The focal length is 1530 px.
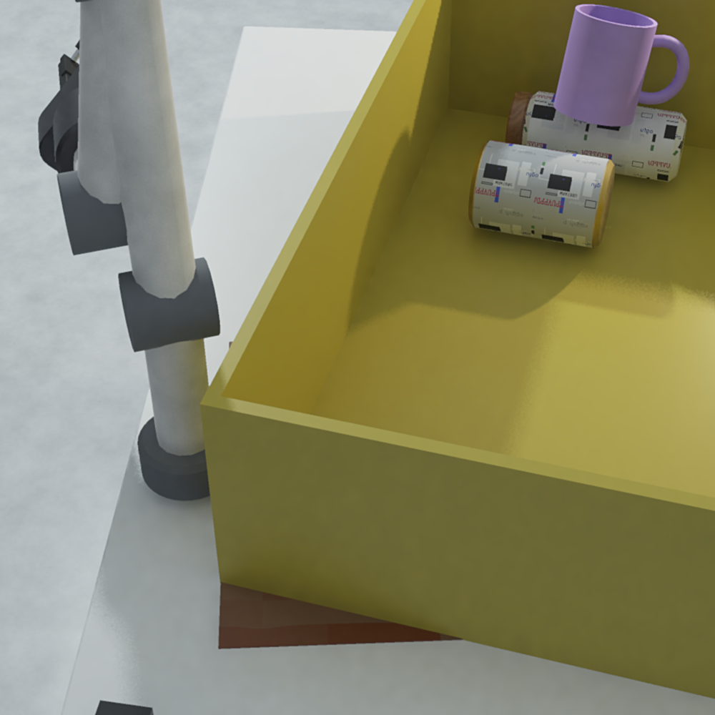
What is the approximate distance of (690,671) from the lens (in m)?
0.947

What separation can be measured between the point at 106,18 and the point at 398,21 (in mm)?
1944

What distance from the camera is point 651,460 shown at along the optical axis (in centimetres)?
110.5

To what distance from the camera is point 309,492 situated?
3.081 ft

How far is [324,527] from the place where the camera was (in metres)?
0.957

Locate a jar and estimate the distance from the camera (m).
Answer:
(623,144), 1.317 m

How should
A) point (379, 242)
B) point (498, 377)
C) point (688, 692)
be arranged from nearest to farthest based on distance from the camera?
point (688, 692), point (498, 377), point (379, 242)

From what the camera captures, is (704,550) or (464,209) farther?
(464,209)

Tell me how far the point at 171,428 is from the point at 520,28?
0.536 metres

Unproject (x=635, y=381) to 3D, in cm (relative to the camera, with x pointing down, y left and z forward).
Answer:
(1.8, -21.2, 116.5)

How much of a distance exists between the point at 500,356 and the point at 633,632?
306 millimetres

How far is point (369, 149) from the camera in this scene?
1166mm

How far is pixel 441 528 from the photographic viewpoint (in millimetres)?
925

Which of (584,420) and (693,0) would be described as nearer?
(584,420)

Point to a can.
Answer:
(541, 193)

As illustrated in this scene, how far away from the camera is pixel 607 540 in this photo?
2.920 ft

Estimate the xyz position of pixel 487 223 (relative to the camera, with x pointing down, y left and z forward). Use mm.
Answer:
(-112, -109, 1271)

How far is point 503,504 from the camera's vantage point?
0.895 metres

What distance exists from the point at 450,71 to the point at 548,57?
0.095 m
